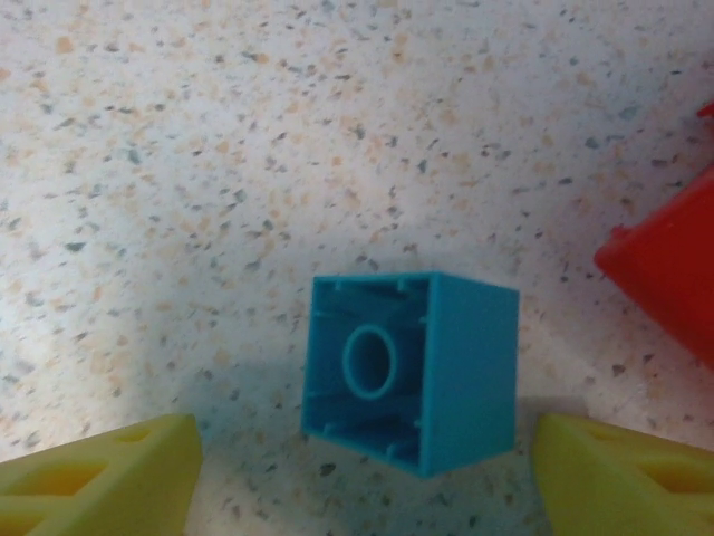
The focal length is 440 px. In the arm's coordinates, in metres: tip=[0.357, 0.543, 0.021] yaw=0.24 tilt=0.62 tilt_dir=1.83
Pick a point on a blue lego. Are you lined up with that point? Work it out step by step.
Blue lego: pixel (409, 373)
Spot straight below the gripper: (365, 434)
Error right in the picture ≈ 0.009 m
Error up in the picture ≈ 0.014 m
Picture right, in the arm's axes = (cos(yaw), sin(yaw)) = (cos(0.24), sin(0.24)) = (0.971, 0.238)
Picture up, in the arm's axes = (-sin(yaw), cos(yaw)) = (-0.238, 0.971)
Move = error right × picture right + error up × picture up = 0.009 × (0.971, 0.238) + 0.014 × (-0.238, 0.971) = (0.005, 0.016) m
New position = tip + move = (0.357, 0.543) + (0.005, 0.016) = (0.362, 0.559) m
Distance to move = √(0.005² + 0.016²) = 0.017 m
Lined up (within 0.02 m)? 0.017 < 0.02, so yes
